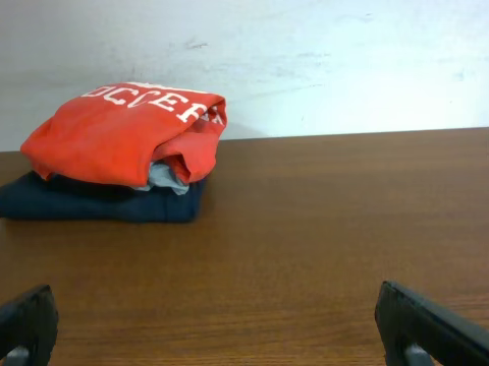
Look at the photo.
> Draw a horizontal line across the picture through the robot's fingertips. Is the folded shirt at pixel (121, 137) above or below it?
above
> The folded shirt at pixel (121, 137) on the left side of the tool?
yes
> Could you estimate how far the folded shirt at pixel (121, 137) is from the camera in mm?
360
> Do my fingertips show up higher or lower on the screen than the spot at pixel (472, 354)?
higher
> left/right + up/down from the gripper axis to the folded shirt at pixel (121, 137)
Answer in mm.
106 left and 41 down
